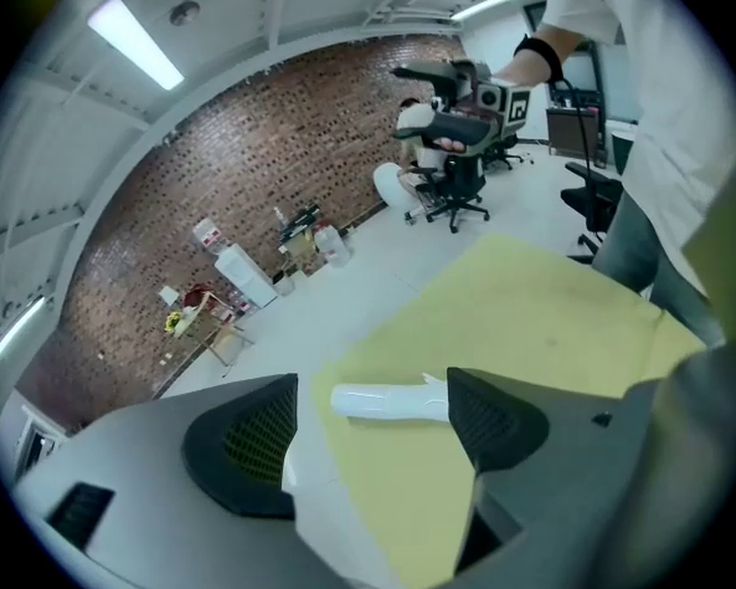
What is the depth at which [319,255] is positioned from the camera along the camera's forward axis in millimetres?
2251

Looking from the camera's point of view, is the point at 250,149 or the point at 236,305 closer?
the point at 250,149

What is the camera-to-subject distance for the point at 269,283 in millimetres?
2309

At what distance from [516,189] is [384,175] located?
5.964ft

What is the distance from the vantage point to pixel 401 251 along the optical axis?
1.938m

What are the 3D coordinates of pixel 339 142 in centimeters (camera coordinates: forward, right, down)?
(207.3, -40.0, -204.0)

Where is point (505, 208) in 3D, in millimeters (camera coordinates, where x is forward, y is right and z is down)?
(1697, 1553, -957)

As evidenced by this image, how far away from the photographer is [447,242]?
1.743m

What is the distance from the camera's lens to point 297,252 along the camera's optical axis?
2102mm

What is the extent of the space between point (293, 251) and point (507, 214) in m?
2.431

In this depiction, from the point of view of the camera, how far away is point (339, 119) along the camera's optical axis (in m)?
1.913

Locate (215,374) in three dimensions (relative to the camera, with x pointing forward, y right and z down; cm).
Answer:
(191.0, -190.2, 102.5)

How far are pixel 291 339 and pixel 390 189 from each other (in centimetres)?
226.6

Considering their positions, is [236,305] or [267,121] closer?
[267,121]

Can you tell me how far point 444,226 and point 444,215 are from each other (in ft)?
0.792

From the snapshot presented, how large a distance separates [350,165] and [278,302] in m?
2.105

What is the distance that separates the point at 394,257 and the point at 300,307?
1147mm

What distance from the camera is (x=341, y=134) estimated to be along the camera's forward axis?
2.033 metres

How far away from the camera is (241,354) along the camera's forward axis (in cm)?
193.5

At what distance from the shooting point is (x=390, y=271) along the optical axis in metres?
1.814
